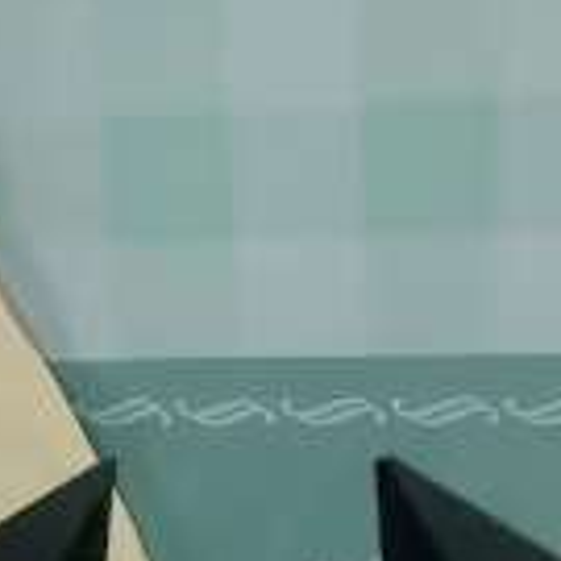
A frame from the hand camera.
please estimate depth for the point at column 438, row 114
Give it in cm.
The point at column 438, row 114 sits about 28.4 centimetres away.

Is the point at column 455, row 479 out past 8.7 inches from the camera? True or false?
True.

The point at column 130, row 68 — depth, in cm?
Somewhere near 29.0 centimetres.

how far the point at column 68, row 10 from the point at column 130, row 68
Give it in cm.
2.5 centimetres or so.

